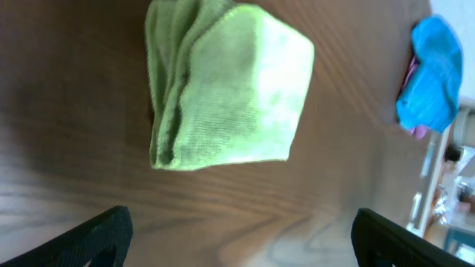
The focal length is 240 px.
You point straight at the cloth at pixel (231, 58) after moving 0.4 cm to the left and 4.8 cm up.
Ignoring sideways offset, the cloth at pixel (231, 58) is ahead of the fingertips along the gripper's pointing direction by 8.2 cm.
